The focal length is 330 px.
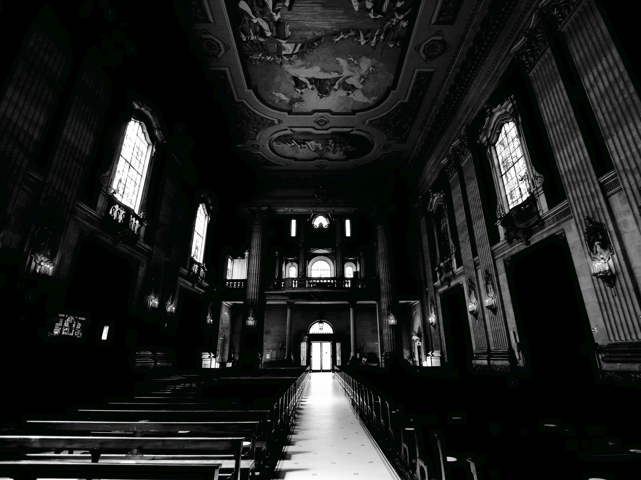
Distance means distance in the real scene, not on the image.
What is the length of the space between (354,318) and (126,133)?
1335cm

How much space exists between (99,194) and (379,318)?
13287mm

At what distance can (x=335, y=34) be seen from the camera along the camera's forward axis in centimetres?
1074

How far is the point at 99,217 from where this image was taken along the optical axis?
8118mm

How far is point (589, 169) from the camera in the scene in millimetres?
6445

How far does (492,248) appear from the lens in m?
10.3

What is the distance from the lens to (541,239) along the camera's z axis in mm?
8155

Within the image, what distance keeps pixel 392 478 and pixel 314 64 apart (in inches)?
482

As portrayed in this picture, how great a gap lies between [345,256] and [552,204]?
14135 millimetres

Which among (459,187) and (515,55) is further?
(459,187)

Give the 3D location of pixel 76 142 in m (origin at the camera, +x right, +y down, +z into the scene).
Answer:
(-5.21, -2.07, 7.13)

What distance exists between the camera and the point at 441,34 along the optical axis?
1041 cm

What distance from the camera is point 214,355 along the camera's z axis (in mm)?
16491

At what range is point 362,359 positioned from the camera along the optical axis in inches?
753

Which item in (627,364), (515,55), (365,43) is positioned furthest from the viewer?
(365,43)

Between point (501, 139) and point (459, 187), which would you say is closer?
point (501, 139)

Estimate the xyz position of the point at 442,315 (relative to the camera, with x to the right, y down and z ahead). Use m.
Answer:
(5.32, 3.27, 14.48)

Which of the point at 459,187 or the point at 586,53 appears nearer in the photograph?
the point at 586,53

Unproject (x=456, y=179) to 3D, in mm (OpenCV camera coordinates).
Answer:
(5198, -2303, 12672)

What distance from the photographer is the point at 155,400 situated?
421 cm

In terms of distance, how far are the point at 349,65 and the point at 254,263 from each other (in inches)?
413

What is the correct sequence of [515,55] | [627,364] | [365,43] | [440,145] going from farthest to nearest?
[440,145] > [365,43] > [515,55] > [627,364]

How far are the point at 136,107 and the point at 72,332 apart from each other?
20.8ft
